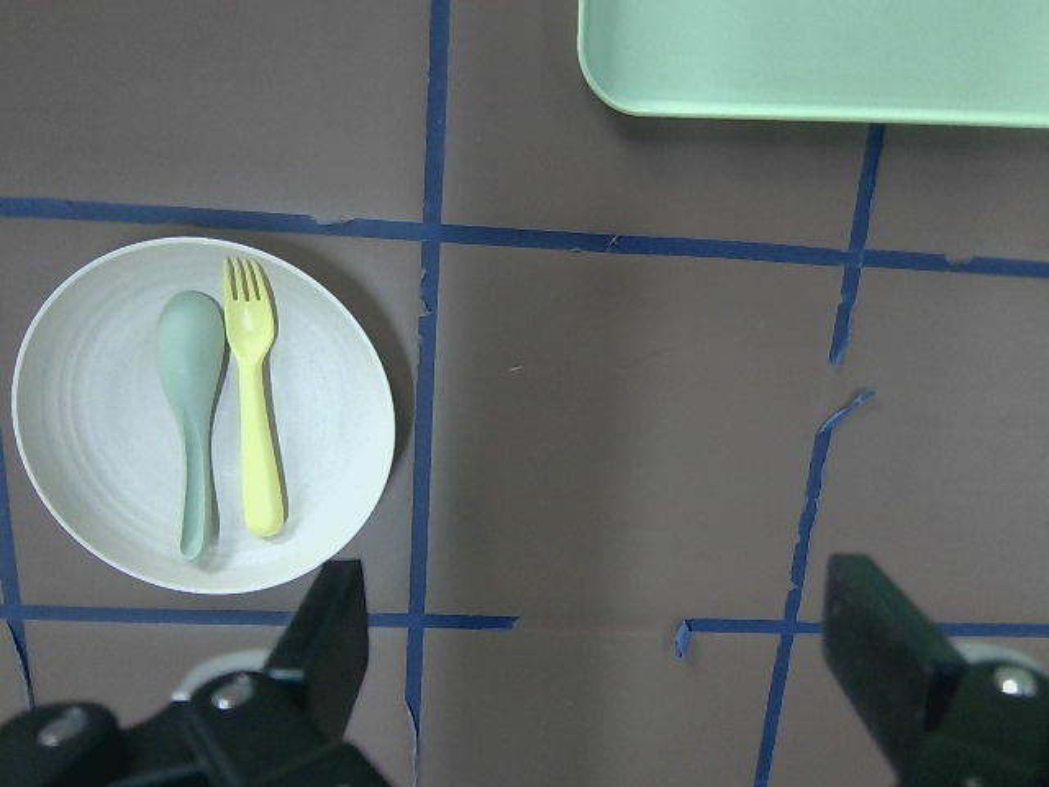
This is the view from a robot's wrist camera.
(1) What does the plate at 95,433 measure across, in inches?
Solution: Approximately 7.8in.
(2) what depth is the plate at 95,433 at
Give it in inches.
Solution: Approximately 16.7in.
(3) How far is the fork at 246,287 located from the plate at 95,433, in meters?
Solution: Approximately 0.122m.
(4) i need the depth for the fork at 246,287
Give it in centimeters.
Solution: Approximately 40.6cm.
